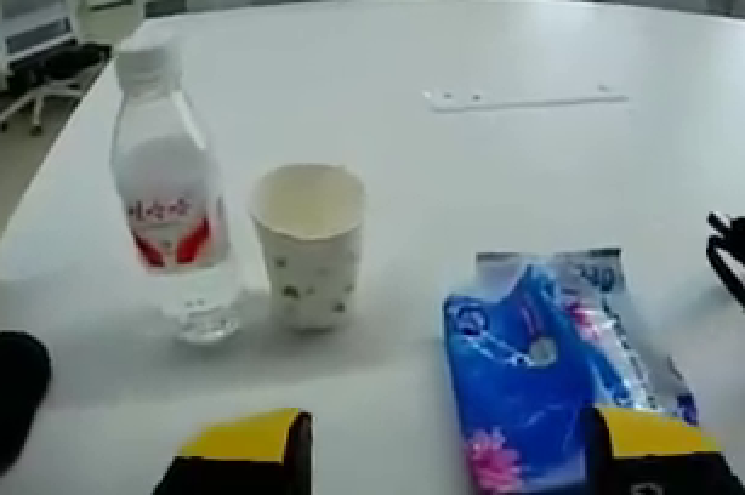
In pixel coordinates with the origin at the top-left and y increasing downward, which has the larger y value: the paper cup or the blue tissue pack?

the blue tissue pack

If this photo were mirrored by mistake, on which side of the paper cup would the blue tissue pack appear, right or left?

left

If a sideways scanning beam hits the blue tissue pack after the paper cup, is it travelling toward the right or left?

right

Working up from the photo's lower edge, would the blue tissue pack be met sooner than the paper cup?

yes

